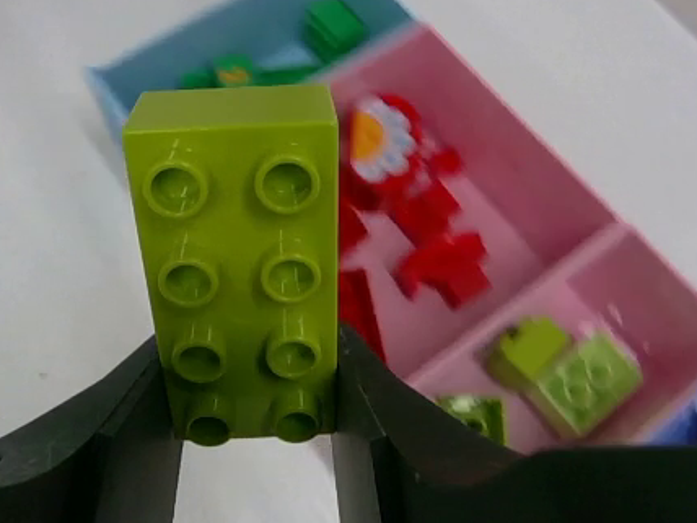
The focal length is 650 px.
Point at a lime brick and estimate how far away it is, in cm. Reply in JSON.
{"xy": [230, 167], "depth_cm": 10.2}
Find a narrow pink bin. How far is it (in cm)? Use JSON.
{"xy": [642, 302], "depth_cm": 32.0}
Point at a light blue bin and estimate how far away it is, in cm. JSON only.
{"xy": [254, 25], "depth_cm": 37.9}
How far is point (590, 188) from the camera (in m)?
0.307
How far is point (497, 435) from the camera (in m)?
0.311
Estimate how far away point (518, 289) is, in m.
0.359
